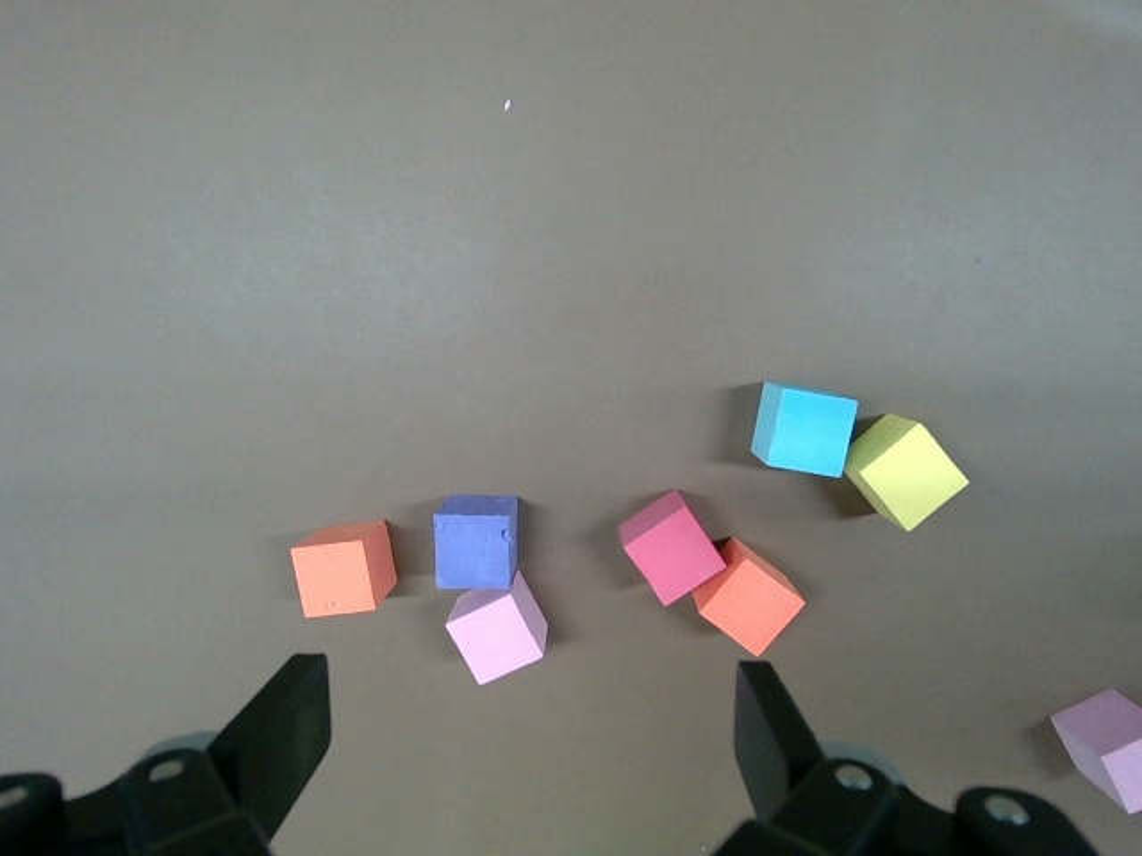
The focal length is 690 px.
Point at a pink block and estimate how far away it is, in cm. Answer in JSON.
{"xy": [668, 544], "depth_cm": 54.3}
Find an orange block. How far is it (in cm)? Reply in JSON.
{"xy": [752, 598], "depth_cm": 54.9}
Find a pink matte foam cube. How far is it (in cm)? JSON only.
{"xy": [1100, 730], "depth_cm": 58.2}
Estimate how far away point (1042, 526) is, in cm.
59.5
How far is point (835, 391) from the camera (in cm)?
58.1
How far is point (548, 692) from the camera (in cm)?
63.1
